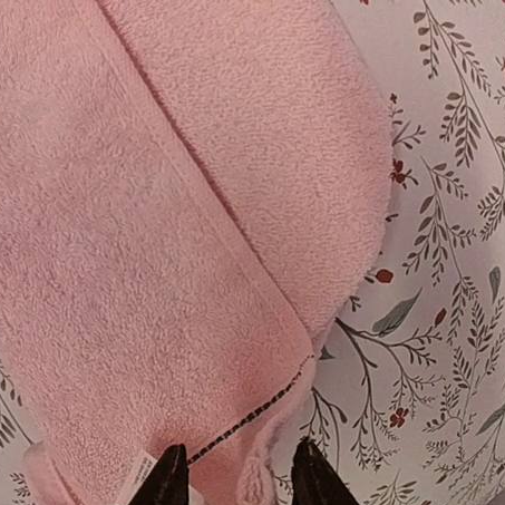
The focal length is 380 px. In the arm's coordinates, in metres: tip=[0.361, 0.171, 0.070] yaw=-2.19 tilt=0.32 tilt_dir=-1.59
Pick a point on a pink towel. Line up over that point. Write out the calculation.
Pink towel: pixel (158, 173)
Going straight down, the gripper lands at: (210, 386)
Gap right in the picture ≈ -0.011 m
Gap up in the picture ≈ 0.073 m
Picture right, in the arm's axes = (cos(yaw), sin(yaw)) = (cos(-2.19), sin(-2.19)) = (-0.580, -0.814)
Picture up, in the arm's axes = (-sin(yaw), cos(yaw)) = (0.814, -0.580)
Move = gap right × picture right + gap up × picture up = -0.011 × (-0.580, -0.814) + 0.073 × (0.814, -0.580) = (0.066, -0.033) m
New position = tip + move = (0.361, 0.171) + (0.066, -0.033) = (0.427, 0.138) m
Length of the move = √(0.066² + (-0.033)²) = 0.074 m
Lined up before moving (within 0.02 m)? 0.074 ≥ 0.02, so no
